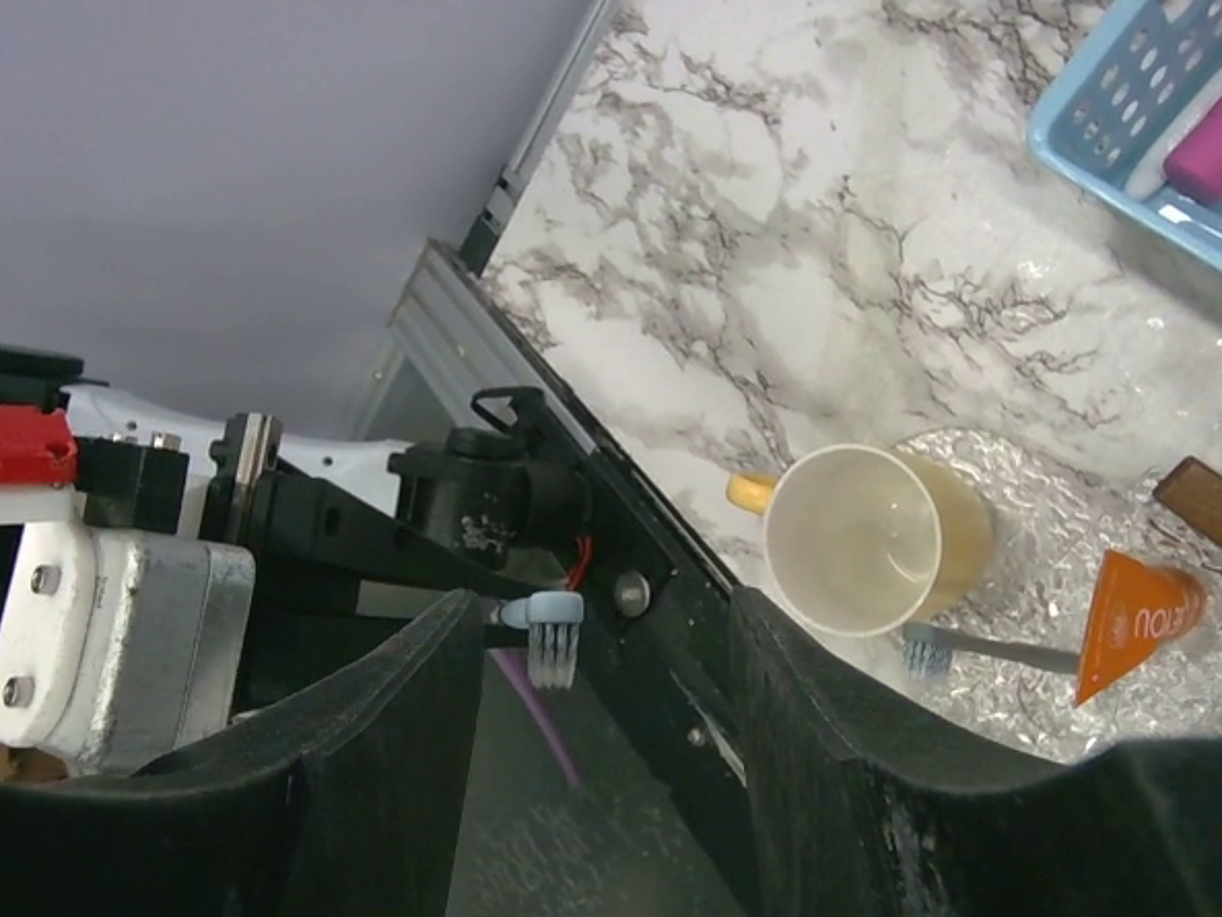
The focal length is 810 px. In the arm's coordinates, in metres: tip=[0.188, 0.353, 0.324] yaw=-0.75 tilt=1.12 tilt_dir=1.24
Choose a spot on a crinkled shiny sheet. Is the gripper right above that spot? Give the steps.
Crinkled shiny sheet: pixel (1218, 681)
Where the gripper would land: (1046, 584)
Error right in the image ≈ 0.065 m
Error up in the image ≈ -0.041 m
Image right, in the arm's axes = (cos(yaw), sin(yaw)) = (cos(-0.75), sin(-0.75)) = (0.732, -0.682)
Image up, in the arm's axes = (-sin(yaw), cos(yaw)) = (0.682, 0.732)
Move = error right * image right + error up * image up = 0.065 * (0.732, -0.682) + (-0.041) * (0.682, 0.732) = (0.020, -0.074) m
New position = tip + move = (0.188, 0.353) + (0.020, -0.074) = (0.208, 0.279) m
Distance to move = sqrt(0.020^2 + (-0.074)^2) = 0.077 m
Lined up (within 0.02 m)? 0.077 >= 0.02, so no
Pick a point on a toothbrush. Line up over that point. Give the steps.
Toothbrush: pixel (930, 643)
Where the gripper would land: (1046, 584)
Error right in the image ≈ 0.014 m (measured parallel to the ground, though from here the point appears left of the landing spot)
Error up in the image ≈ -0.015 m
Image right, in the arm's axes = (cos(yaw), sin(yaw)) = (cos(-0.75), sin(-0.75)) = (0.732, -0.682)
Image up, in the arm's axes = (-sin(yaw), cos(yaw)) = (0.682, 0.732)
Move = error right * image right + error up * image up = 0.014 * (0.732, -0.682) + (-0.015) * (0.682, 0.732) = (0.000, -0.021) m
New position = tip + move = (0.188, 0.353) + (0.000, -0.021) = (0.188, 0.332) m
Distance to move = sqrt(0.000^2 + (-0.021)^2) = 0.021 m
Lined up already (within 0.02 m)? 0.021 >= 0.02, so no
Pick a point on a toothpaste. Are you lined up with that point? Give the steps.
Toothpaste: pixel (1146, 606)
Where the gripper would land: (1046, 584)
Error right in the image ≈ 0.059 m
Error up in the image ≈ -0.006 m
Image right, in the arm's axes = (cos(yaw), sin(yaw)) = (cos(-0.75), sin(-0.75)) = (0.732, -0.682)
Image up, in the arm's axes = (-sin(yaw), cos(yaw)) = (0.682, 0.732)
Move = error right * image right + error up * image up = 0.059 * (0.732, -0.682) + (-0.006) * (0.682, 0.732) = (0.039, -0.045) m
New position = tip + move = (0.188, 0.353) + (0.039, -0.045) = (0.227, 0.308) m
Distance to move = sqrt(0.039^2 + (-0.045)^2) = 0.060 m
Lined up (within 0.02 m)? 0.060 >= 0.02, so no
